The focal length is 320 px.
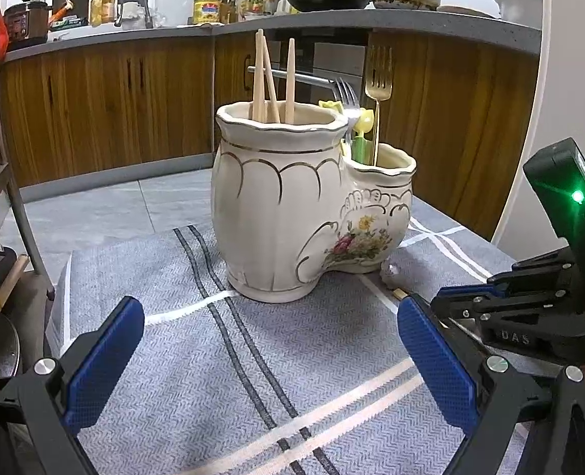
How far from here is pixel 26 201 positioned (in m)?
1.188

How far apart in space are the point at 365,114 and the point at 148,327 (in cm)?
25.5

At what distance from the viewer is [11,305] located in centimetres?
57.1

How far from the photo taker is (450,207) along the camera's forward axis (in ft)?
1.816

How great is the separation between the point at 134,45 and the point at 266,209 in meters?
1.471

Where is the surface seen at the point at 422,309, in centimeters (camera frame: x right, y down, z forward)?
(4.6, 2.5, 10.2)

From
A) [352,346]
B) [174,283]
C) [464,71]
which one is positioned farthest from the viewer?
[464,71]

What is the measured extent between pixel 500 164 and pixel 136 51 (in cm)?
149.3

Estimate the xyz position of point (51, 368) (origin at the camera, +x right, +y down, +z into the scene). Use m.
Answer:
(-0.061, 0.036, 0.058)

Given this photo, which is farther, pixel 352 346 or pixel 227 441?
pixel 352 346

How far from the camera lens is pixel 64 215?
1.163m

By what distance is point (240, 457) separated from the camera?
132 millimetres

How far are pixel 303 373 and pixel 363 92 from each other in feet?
2.128

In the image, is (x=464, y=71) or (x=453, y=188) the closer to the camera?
(x=464, y=71)

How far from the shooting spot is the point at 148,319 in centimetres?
20.2

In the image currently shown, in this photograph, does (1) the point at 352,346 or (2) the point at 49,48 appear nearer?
(1) the point at 352,346

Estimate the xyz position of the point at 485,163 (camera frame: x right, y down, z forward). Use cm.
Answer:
(33.7, -12.1, 46.1)

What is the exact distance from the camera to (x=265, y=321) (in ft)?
0.718

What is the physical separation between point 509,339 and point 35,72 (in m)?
1.681

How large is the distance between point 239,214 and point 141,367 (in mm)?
116

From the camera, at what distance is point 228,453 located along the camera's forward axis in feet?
0.437

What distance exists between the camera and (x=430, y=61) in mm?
489

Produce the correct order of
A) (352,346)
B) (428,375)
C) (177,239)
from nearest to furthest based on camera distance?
(428,375) → (352,346) → (177,239)
